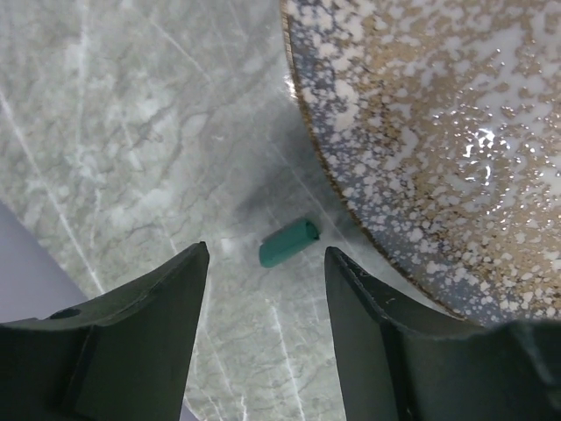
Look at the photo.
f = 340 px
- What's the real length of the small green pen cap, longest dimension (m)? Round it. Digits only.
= 0.03
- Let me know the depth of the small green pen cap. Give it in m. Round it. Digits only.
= 0.16
